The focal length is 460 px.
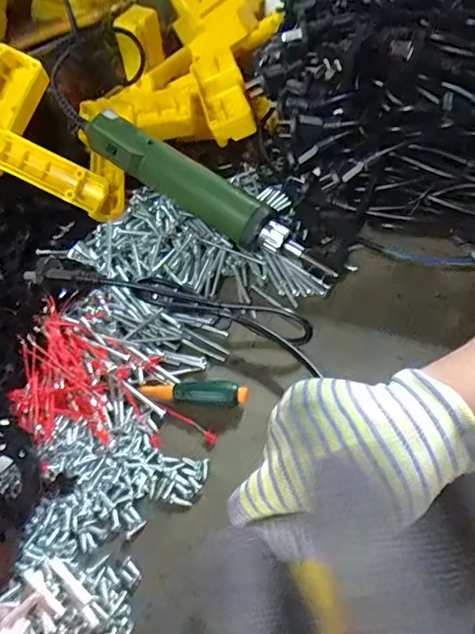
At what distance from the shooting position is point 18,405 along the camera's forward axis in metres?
0.300

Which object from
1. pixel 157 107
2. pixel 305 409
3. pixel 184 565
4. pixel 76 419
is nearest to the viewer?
pixel 305 409

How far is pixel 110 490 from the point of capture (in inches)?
11.29

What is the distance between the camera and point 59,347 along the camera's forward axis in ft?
1.063

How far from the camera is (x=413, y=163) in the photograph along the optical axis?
0.416m

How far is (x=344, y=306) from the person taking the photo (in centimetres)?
37.0

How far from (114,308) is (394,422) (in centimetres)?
22.1

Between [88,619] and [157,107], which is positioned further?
[157,107]

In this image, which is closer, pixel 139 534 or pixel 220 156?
pixel 139 534

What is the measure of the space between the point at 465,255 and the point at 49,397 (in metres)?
0.342

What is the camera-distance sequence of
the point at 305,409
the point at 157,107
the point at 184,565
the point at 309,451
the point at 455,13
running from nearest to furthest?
the point at 309,451 < the point at 305,409 < the point at 184,565 < the point at 455,13 < the point at 157,107

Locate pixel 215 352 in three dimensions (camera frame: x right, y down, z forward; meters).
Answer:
(-0.017, 0.027, 0.351)

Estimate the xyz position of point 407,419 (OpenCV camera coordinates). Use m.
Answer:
(0.084, 0.051, 0.230)

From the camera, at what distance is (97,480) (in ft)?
0.945

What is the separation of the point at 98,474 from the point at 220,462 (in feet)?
0.250

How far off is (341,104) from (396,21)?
0.073 metres

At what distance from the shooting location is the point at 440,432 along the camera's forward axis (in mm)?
228

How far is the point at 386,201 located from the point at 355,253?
0.225 ft

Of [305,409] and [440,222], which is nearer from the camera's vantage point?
[305,409]

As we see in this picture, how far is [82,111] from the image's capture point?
1.528 feet

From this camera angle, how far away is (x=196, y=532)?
10.77 inches

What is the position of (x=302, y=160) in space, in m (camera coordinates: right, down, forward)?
(0.061, -0.147, 0.436)

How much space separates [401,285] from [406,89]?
17.2 cm
